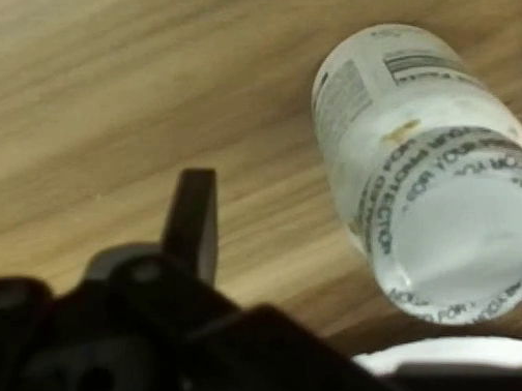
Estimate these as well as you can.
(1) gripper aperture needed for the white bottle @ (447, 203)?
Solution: The estimated width of the white bottle @ (447, 203) is 4.3 centimeters.
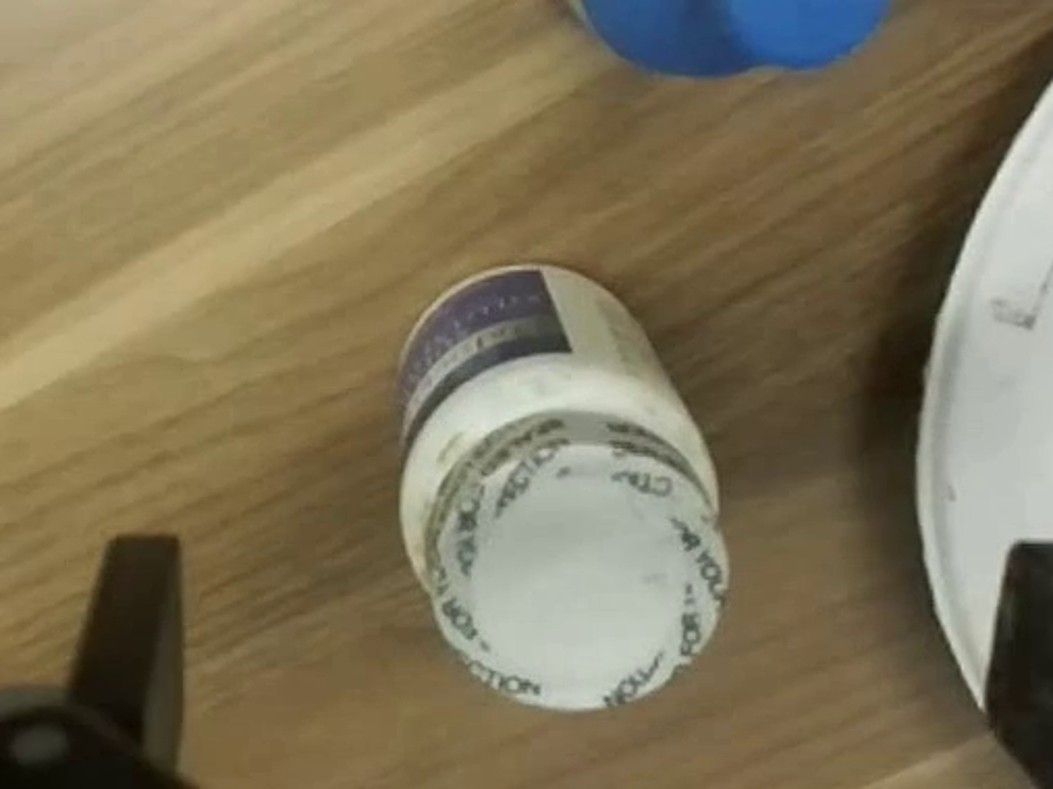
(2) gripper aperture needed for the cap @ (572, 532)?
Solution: The estimated width of the cap @ (572, 532) is 3.8 centimeters.
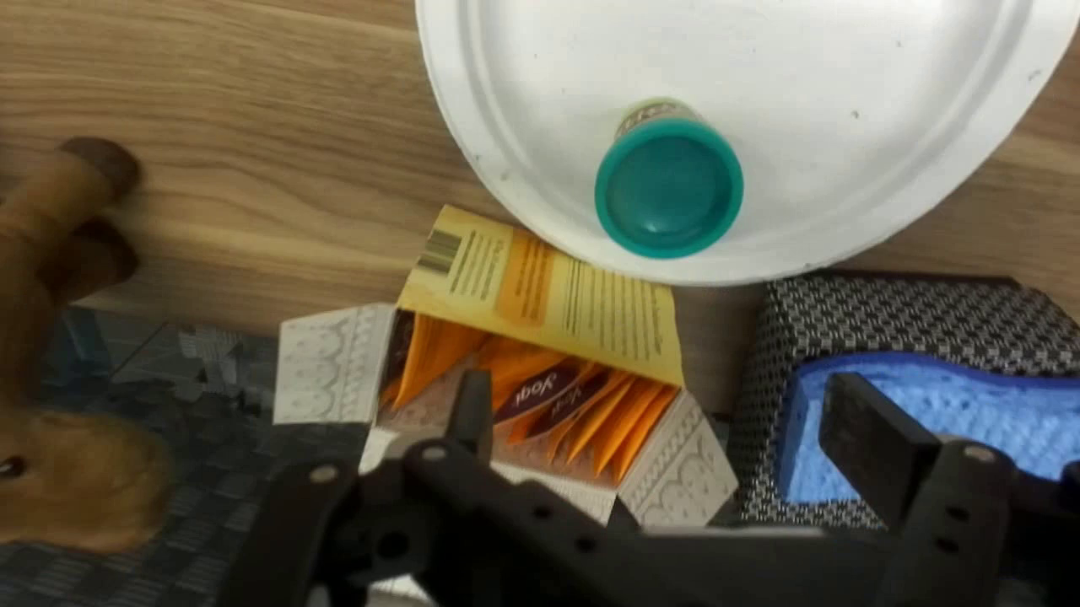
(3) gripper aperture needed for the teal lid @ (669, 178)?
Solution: The estimated width of the teal lid @ (669, 178) is 4.9 centimeters.
